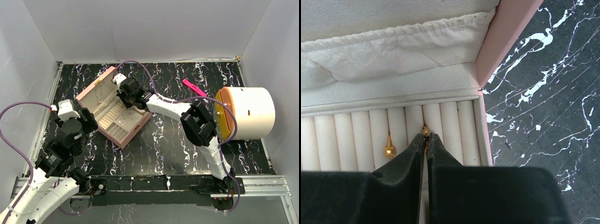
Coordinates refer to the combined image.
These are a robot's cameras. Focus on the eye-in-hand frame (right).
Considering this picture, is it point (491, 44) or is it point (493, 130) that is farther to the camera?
point (493, 130)

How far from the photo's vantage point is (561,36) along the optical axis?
0.780 feet

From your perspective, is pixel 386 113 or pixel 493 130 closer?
pixel 386 113

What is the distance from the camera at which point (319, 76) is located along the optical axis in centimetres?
11.1

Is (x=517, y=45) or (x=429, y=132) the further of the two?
(x=517, y=45)

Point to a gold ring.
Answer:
(425,130)

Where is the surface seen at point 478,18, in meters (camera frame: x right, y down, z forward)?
(0.013, -0.044, 0.095)

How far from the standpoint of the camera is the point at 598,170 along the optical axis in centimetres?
23.8

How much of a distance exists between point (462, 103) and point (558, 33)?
16.2 cm

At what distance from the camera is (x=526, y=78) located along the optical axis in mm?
232

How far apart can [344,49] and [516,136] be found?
0.191 meters

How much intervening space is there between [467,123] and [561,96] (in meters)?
0.140

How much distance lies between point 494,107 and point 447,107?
8.9 centimetres

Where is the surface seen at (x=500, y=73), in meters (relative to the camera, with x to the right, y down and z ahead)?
(0.055, -0.043, 0.229)

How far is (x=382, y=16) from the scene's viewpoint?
3.42 inches

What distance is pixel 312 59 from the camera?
9.6 cm

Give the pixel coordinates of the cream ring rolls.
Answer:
[355,137]

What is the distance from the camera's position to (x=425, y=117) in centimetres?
15.4

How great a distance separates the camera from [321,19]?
3.21 inches
